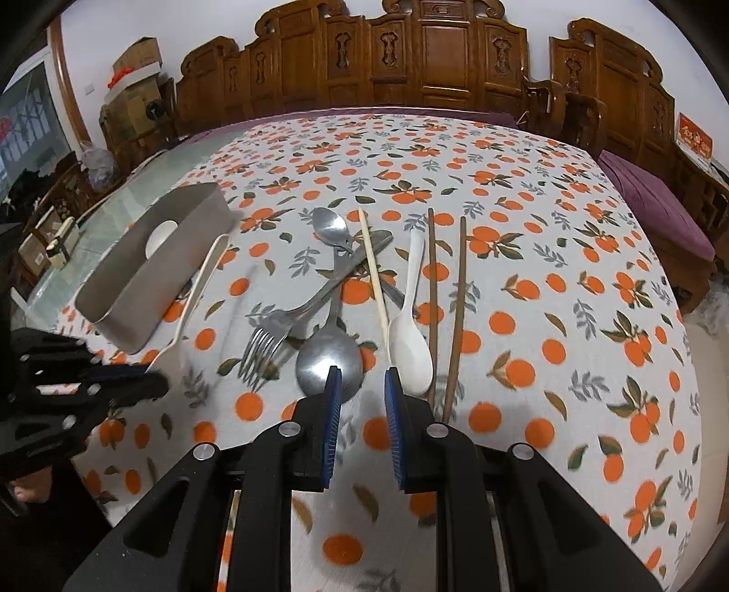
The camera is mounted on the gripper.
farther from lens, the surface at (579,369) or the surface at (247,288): The surface at (247,288).
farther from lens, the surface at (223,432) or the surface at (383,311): The surface at (383,311).
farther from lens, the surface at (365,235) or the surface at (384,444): The surface at (365,235).
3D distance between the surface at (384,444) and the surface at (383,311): 93 mm.
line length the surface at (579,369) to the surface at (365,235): 211 mm.
